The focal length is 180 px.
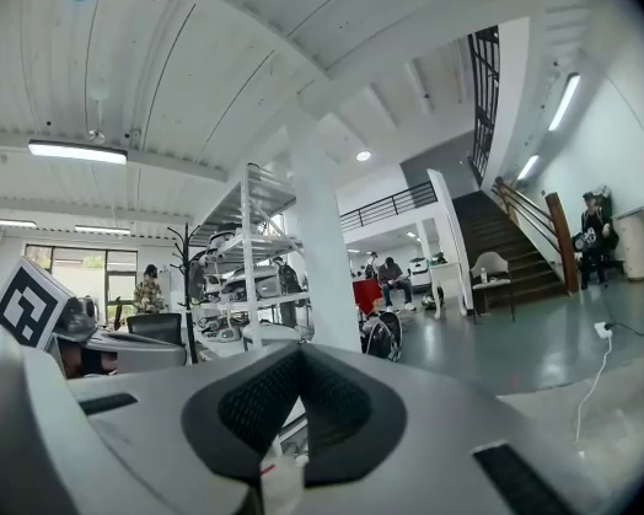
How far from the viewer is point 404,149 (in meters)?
5.599

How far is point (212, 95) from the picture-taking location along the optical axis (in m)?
1.116

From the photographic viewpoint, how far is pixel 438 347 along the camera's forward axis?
57.75 inches

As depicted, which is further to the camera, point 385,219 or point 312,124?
point 385,219

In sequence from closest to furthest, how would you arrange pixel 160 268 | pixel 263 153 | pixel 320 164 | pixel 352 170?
pixel 320 164, pixel 263 153, pixel 160 268, pixel 352 170

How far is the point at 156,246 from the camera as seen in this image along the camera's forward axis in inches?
148.81

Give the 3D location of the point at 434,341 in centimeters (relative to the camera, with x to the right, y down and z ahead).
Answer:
(111.2, 82.0, 162.4)

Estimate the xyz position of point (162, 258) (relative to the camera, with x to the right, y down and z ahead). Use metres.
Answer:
(-4.125, 0.072, 3.839)

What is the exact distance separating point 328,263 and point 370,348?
2.210 feet

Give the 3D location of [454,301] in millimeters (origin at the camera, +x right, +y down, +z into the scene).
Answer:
(2330, 786, 2914)

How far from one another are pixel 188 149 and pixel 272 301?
2032 millimetres

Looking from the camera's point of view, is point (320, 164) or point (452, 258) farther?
point (452, 258)

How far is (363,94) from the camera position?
377.7 centimetres

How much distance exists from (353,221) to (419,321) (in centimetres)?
511.2

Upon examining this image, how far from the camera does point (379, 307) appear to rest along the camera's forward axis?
2.930 m

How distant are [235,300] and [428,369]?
1.461 meters

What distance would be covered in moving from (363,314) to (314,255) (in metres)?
1.707

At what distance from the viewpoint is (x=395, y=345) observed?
1400mm

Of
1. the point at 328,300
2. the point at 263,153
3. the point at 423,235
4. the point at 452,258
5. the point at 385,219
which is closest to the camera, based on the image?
the point at 328,300

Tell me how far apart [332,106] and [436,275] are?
7.770 ft

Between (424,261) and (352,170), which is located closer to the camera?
(424,261)

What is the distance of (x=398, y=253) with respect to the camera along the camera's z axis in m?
7.349

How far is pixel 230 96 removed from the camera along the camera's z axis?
1193 millimetres
